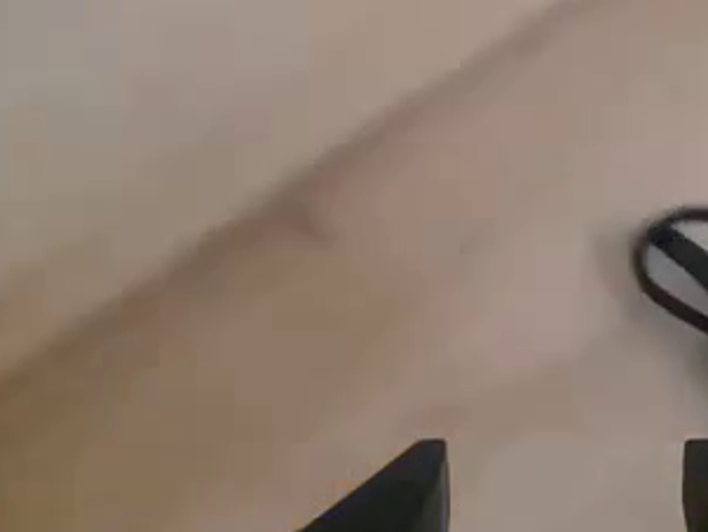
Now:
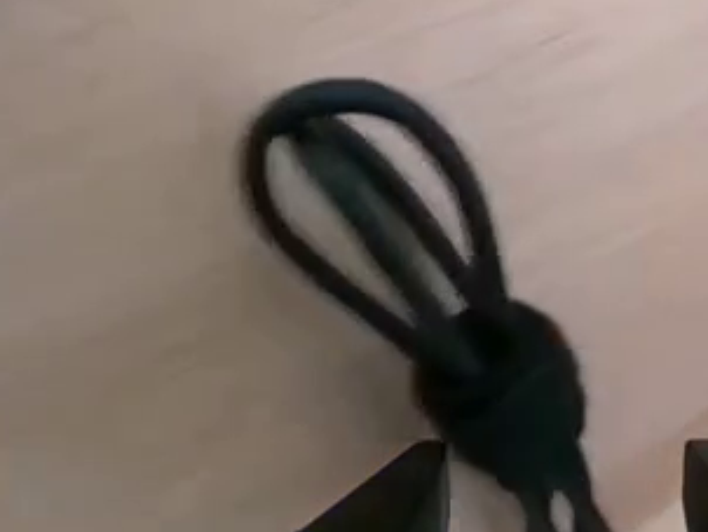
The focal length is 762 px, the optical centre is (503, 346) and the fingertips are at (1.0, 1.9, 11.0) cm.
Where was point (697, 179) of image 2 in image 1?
out of view
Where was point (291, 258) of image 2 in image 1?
[658, 304]
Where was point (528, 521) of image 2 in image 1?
out of view
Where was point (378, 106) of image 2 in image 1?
[696, 215]
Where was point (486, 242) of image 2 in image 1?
out of view
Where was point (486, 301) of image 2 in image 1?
out of view
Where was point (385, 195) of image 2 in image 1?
out of view
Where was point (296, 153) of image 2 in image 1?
[661, 248]
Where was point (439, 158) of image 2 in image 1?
out of view
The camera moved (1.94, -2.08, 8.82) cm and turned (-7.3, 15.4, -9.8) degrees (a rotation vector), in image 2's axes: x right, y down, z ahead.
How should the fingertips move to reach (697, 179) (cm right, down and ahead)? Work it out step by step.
In image 1: out of view, so can't triangulate
Estimated depth ≈ 13.1 cm
Right of the camera = (x - centre x) × depth / focal length = (697 - 503) × 13.1 / 762 = 3.3 cm
Down from the camera = (y - centre y) × depth / focal length = (179 - 346) × 13.1 / 762 = -2.9 cm
From the fingertips = (right, down, depth) - fingertips = (3.3, -2.9, 13.1) - (1.0, 1.9, 11.0) = (2.3, -4.8, 2.1) cm
Between the fingers? no
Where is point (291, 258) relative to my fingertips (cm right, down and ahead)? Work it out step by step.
In image 1: (658, 304)
Lens distortion: small
Without the rotation = (658, 304) rotated by (7.3, -15.4, 9.8) degrees = (466, 217)
Parallax in x = 466 - 291 = 175 px
Pixels from centre = 466 - 503 = -37 px
Depth = (focal length × move right - pixels from centre × move ahead) / parallax = (762 × 1.94 - (-37) × 8.82) / 175 = (1478.28 - (-326.34)) / 175 = 1804.62 / 175 = 10.3 cm
Right of the camera = (x - centre x) × depth / focal length = (291 - 503) × 10.3 / 762 = -2.9 cm
Down from the camera = (y - centre y) × depth / focal length = (258 - 346) × 10.3 / 762 = -1.2 cm
From the fingertips = (right, down, depth) - fingertips = (-2.9, -1.2, 10.3) - (1.0, 1.9, 11.0) = (-3.9, -3.1, -0.7) cm
Between the fingers? no
